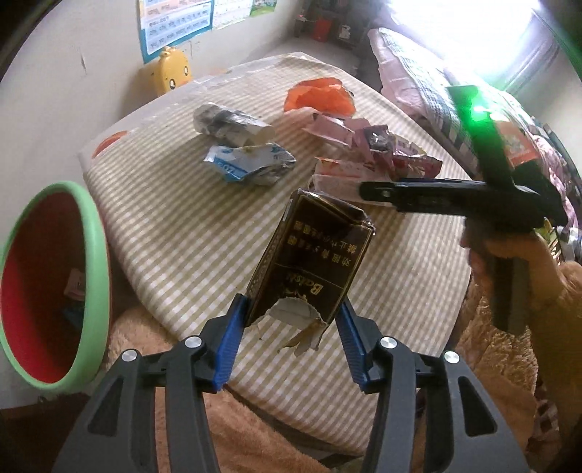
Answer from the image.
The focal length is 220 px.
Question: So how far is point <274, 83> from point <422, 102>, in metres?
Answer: approximately 0.347m

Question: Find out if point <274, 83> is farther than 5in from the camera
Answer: yes

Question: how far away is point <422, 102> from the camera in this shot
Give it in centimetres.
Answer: approximately 37.9cm

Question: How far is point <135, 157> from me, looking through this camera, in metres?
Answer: approximately 0.209m

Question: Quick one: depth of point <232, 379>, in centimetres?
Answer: approximately 15.5cm

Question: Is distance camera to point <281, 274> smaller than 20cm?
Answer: yes

